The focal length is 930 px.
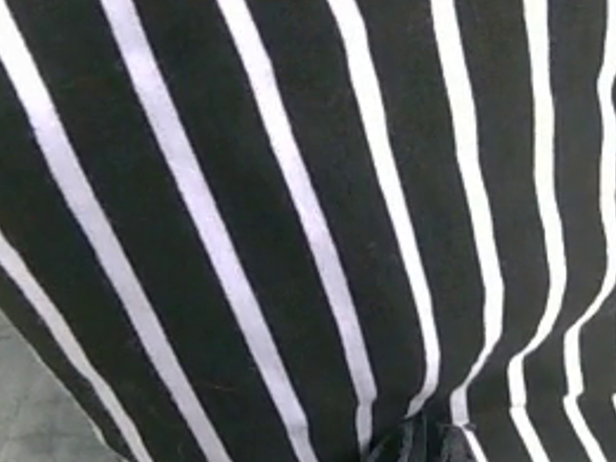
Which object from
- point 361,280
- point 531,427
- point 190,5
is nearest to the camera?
point 190,5

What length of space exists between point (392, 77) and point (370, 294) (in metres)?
0.030

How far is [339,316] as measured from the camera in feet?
0.418

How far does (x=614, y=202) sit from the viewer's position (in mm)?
136

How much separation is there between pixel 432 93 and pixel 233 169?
2.7 centimetres

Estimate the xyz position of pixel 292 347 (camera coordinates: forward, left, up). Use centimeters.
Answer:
(12.7, 0.2, -1.6)

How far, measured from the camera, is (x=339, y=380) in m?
0.131

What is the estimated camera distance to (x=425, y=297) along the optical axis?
0.429ft

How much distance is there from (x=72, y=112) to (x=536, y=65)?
5.8 cm

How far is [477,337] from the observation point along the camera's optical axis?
5.40 inches

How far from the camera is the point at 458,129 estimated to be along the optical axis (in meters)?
0.123

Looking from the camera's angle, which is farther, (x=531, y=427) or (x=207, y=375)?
(x=531, y=427)

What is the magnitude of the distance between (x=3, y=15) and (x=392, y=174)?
48 millimetres

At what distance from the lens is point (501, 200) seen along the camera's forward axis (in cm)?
12.9

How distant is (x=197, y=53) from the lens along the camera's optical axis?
10.8 cm

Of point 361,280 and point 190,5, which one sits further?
point 361,280

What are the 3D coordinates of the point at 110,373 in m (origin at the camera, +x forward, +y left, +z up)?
(0.122, 0.025, -0.018)

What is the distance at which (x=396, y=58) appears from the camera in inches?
4.59

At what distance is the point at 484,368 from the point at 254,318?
39 millimetres

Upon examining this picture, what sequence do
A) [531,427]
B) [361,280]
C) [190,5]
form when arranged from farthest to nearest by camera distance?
[531,427] → [361,280] → [190,5]

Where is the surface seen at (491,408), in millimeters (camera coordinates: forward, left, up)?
(147, -30, -29)

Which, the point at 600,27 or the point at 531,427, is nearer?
the point at 600,27
